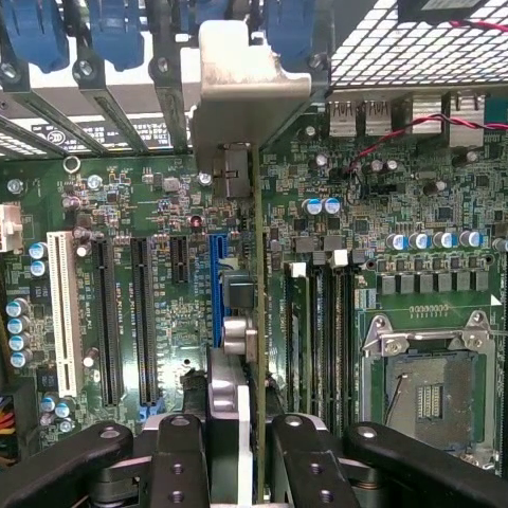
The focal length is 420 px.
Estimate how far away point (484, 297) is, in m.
0.230
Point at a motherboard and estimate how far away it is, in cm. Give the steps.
Pixel: (389, 242)
Opposite edges: (6, 268), (505, 293)
Apparent size = √((505 - 6)² + (293 - 268)²) = 500 px
True size ≈ 27.4 cm
Depth = focal length · true size / apparent size = 420 · 27.4 / 500 = 23.0 cm
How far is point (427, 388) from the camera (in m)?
0.232
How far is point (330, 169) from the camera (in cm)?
21.7
